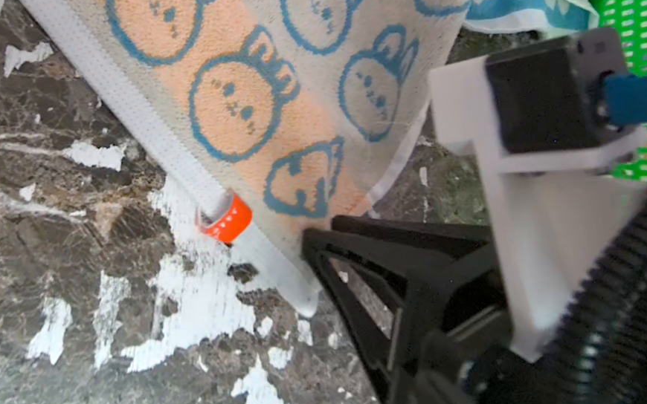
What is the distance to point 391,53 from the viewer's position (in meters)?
0.302

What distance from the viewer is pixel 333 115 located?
0.280 metres

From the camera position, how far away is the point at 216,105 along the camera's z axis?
0.229 metres

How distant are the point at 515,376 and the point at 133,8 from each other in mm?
185

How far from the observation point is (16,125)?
0.550 ft

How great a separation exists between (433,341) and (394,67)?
0.161 meters

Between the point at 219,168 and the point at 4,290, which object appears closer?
the point at 4,290

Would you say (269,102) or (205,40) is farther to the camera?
(269,102)

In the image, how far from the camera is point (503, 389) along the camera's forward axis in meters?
0.198

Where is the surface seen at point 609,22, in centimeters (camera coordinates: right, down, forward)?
(20.4, -13.1, 44.6)

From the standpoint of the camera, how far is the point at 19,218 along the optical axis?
17.3 cm

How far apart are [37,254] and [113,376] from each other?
60 mm

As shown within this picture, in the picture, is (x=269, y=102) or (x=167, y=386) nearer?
(x=167, y=386)

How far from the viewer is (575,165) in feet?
0.564

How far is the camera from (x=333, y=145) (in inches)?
11.06

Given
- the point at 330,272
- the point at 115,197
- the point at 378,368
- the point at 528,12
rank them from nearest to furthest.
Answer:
the point at 115,197, the point at 378,368, the point at 330,272, the point at 528,12

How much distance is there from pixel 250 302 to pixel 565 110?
15.1 centimetres

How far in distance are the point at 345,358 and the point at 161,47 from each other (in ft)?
0.612

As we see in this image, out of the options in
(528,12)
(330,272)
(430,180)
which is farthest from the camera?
(528,12)

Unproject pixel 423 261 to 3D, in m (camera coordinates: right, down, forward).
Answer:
(0.035, 0.020, 0.224)

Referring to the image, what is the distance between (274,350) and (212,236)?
0.218ft

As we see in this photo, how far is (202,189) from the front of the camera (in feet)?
0.749

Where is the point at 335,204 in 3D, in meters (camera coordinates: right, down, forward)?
(0.003, 0.000, 0.284)
